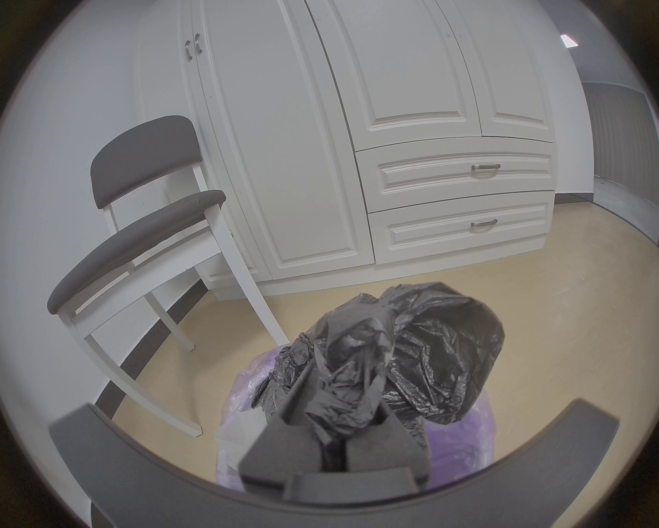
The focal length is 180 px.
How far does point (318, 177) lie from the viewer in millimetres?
487

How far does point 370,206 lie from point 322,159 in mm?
197

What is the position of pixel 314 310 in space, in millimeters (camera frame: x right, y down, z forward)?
(-54, 161, 612)

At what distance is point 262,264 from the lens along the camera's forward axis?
66.5cm

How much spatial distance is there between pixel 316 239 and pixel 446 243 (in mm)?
440

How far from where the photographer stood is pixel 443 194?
0.453 meters

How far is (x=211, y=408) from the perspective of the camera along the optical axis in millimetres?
338

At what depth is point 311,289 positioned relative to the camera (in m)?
0.715

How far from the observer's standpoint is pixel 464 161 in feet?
1.293

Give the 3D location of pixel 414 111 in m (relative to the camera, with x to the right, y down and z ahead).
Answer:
(0.229, -0.412, 0.358)

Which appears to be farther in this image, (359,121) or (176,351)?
(176,351)

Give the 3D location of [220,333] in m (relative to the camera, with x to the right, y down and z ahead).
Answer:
(-0.436, 0.273, 0.612)

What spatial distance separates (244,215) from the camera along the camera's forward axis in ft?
1.872

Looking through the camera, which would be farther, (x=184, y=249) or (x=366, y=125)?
(x=366, y=125)

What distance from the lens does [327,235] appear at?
0.579 metres

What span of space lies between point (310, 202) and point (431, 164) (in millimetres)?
377

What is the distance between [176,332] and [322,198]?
0.710 meters

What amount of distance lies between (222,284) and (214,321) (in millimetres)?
172

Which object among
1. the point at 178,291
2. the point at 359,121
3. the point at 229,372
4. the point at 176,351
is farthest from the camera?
the point at 178,291

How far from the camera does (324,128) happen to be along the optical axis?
0.413 metres

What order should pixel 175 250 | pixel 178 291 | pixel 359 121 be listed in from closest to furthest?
pixel 175 250 < pixel 359 121 < pixel 178 291

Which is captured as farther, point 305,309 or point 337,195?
point 305,309

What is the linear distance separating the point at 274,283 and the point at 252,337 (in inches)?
9.33
